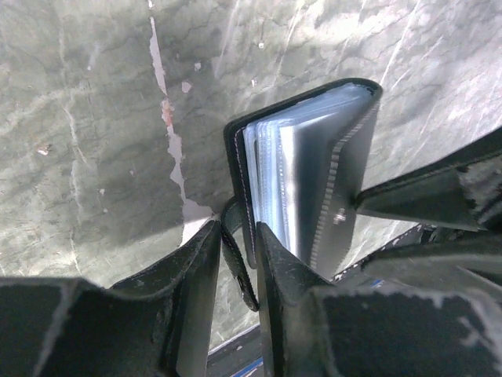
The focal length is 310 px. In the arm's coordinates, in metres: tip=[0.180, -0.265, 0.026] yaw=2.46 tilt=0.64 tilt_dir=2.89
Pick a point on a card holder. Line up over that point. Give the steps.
Card holder: at (296, 152)
Spot straight below the gripper: (242, 219)
Offset right in the image ≈ 0.018 m
Offset up in the image ≈ 0.039 m
Image right, in the arm's axes = (cos(yaw), sin(yaw)) = (cos(2.46), sin(2.46)) = (-0.777, 0.630)
Image up, in the arm's axes = (-sin(yaw), cos(yaw)) = (-0.630, -0.777)
Move = offset right × image right + offset up × image up = 0.018 × (-0.777, 0.630) + 0.039 × (-0.630, -0.777) = (-0.039, -0.019) m
Goal = tip + move = (0.180, -0.265) + (-0.039, -0.019) = (0.141, -0.284) m
Length of the move = √((-0.039)² + (-0.019)²) = 0.043 m
Already lined up (within 0.02 m)? 0.043 ≥ 0.02, so no
